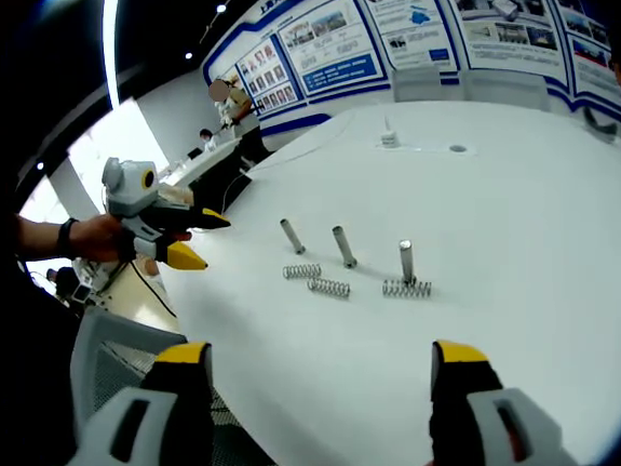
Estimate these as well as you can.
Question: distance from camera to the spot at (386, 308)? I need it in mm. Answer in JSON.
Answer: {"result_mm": 215}

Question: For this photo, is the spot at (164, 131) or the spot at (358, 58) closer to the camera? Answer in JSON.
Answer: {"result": "spot at (358, 58)"}

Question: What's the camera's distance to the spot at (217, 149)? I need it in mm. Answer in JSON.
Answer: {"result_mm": 2098}

